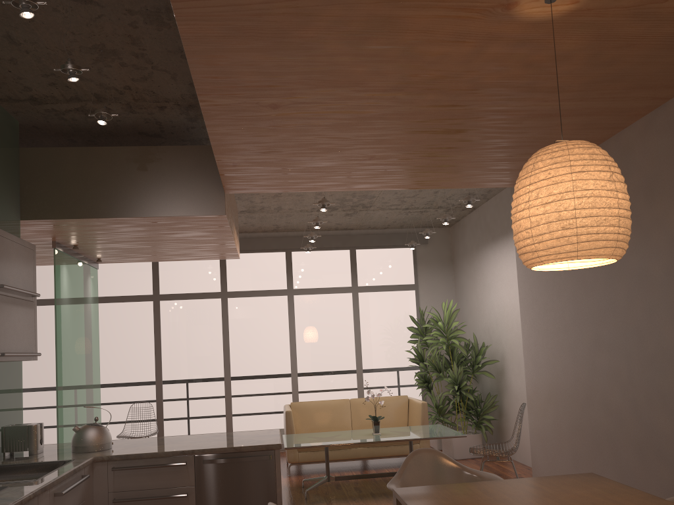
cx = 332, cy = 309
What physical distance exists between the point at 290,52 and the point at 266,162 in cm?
146

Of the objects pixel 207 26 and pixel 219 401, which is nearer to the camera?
pixel 207 26

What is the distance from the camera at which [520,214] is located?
83.2 inches

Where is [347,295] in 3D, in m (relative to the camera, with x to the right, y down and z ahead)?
(0.24, -0.21, 9.16)

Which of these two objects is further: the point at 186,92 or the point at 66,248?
the point at 66,248

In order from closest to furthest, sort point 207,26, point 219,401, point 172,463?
point 207,26
point 172,463
point 219,401

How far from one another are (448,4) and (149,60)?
222cm

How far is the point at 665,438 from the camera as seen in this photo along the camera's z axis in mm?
3419

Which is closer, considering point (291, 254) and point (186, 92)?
point (186, 92)

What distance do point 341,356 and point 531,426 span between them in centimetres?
424

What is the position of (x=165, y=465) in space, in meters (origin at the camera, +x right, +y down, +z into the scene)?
(-1.07, 1.00, 3.71)

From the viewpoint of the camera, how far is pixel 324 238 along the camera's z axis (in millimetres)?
9151

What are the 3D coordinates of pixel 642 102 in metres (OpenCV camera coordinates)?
(1.75, -1.16, 3.27)

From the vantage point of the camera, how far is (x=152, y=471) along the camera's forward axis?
3.75 meters

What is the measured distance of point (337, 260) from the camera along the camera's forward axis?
9187 millimetres

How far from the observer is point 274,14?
223 centimetres

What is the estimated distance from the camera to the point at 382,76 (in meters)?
2.79

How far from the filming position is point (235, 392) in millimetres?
8864

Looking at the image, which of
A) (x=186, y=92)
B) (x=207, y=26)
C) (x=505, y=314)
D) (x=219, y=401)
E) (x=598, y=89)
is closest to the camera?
(x=207, y=26)

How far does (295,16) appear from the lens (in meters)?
2.26

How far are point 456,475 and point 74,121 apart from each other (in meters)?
3.87

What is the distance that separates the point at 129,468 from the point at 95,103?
2632mm

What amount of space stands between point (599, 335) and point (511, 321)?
3201 mm
